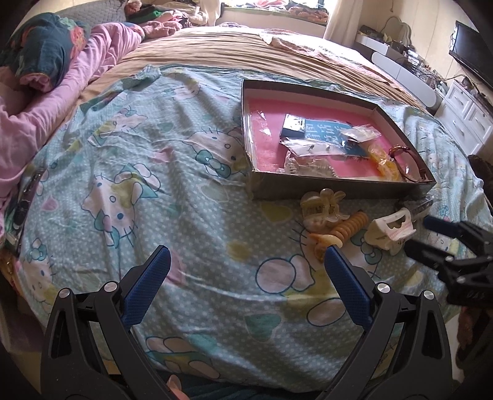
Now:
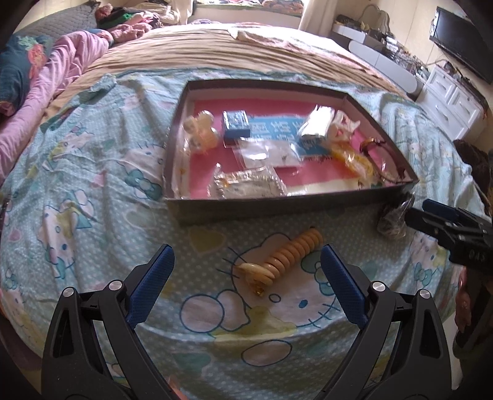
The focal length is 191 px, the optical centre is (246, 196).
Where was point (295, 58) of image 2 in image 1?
[326, 68]
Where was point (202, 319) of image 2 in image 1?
[276, 281]
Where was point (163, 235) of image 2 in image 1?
[237, 207]
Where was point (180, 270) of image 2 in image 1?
[256, 236]
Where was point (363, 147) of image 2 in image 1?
[391, 152]
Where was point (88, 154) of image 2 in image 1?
[143, 133]
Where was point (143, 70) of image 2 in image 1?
[187, 65]
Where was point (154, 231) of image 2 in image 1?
[228, 204]
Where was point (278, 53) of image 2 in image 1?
[310, 62]
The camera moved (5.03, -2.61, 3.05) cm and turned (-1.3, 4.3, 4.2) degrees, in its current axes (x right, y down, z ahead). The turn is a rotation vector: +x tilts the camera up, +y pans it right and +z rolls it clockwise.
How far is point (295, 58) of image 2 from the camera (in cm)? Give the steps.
Match in image 1: (326, 68)
Lens distortion: too large to triangulate
Depth by eye ≈ 49.8 cm
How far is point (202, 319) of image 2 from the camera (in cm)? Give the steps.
Match in image 1: (276, 281)
Lens distortion: too large to triangulate
Depth by eye ≈ 11.5 cm
